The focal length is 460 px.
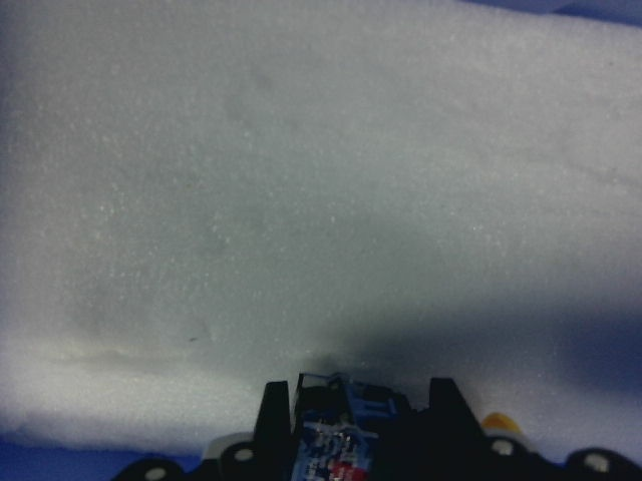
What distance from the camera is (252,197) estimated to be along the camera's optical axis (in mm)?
154

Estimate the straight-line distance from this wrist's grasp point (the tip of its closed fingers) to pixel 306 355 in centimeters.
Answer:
2.6

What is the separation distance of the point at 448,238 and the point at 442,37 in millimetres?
66

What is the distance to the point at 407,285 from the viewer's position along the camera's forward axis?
165mm

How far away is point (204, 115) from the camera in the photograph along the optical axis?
14.7 centimetres

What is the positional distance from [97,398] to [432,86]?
0.157 metres

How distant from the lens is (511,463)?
0.105 meters

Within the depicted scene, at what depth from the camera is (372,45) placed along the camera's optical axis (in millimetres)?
146

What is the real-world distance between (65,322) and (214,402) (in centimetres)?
5.8

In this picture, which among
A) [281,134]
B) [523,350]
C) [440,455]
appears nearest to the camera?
[440,455]

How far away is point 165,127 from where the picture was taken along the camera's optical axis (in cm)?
14.7

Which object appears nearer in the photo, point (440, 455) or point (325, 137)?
point (440, 455)

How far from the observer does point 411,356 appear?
0.171 m

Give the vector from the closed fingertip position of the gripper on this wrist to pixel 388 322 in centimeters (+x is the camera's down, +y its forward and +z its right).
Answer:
(-2.9, 0.7, 1.1)

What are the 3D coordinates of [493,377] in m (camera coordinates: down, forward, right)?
(0.052, 0.176, 0.064)

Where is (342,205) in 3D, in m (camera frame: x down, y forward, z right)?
(-0.011, 0.157, 0.006)

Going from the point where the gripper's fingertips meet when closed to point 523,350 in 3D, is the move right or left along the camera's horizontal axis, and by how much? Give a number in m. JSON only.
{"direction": "right", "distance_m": 0.063}

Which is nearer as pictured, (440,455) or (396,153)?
(440,455)

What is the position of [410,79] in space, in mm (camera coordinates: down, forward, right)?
(-52, 149, 27)

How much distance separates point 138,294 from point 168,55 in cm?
7.8

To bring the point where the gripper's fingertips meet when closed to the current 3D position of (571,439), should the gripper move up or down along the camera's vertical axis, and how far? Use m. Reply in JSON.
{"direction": "down", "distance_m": 0.022}

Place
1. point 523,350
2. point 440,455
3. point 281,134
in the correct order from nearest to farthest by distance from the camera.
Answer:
point 440,455
point 281,134
point 523,350

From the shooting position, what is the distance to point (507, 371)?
17.6cm

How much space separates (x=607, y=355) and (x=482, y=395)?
5.1 cm

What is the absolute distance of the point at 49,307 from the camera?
156 mm

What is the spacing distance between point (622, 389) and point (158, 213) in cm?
18.7
